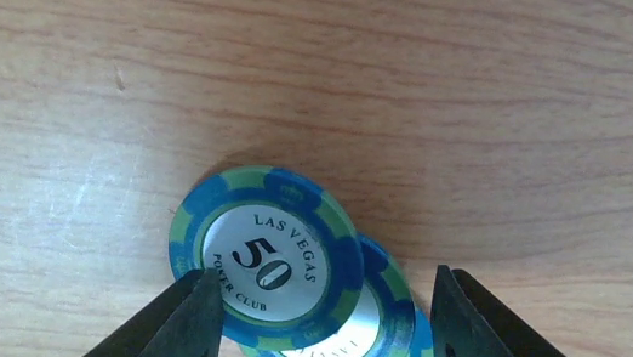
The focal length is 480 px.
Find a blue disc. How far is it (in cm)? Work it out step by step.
Location: (277, 236)
Edge pixels: (206, 180), (335, 332)
Span in the image = √((335 - 206)² + (332 - 180)²) = 199 px
Actual span ≈ 3.8 cm
Depth = focal length × actual span / span in the image = 480 × 3.8 / 199 = 9.2 cm
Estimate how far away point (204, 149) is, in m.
0.094
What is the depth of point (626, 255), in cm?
10.9
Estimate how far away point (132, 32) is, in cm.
8.6
